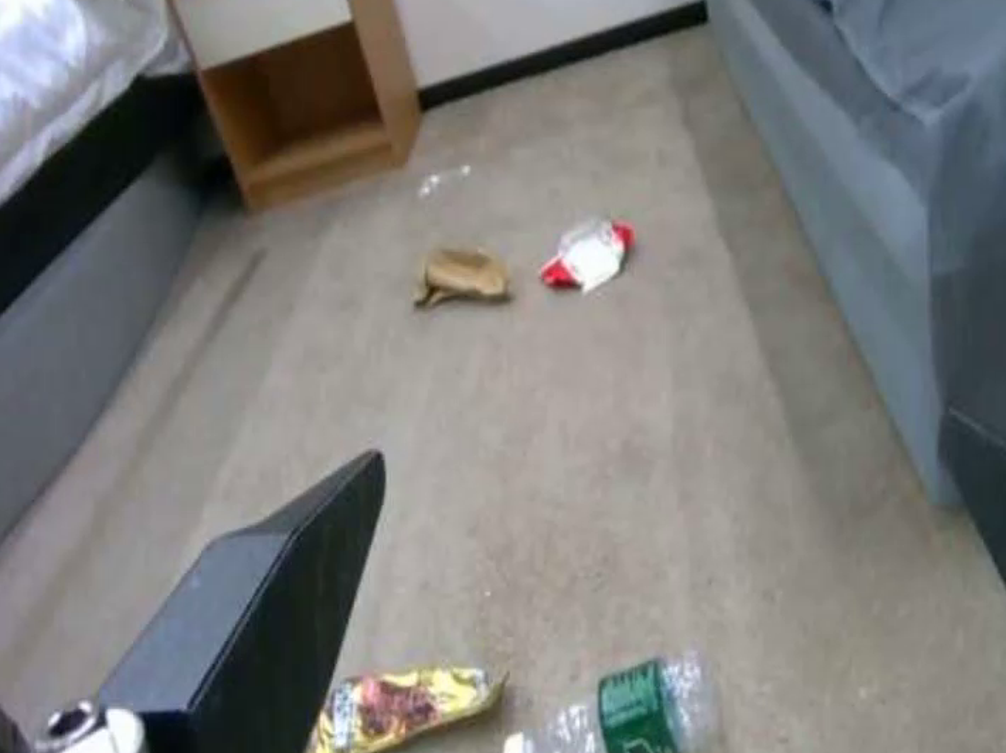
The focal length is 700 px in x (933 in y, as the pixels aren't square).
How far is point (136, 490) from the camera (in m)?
1.026
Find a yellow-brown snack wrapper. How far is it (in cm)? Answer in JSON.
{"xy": [376, 711], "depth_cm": 66.4}
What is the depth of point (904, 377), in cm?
66.7
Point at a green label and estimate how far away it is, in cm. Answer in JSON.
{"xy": [635, 729], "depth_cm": 54.2}
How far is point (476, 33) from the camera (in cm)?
188.4
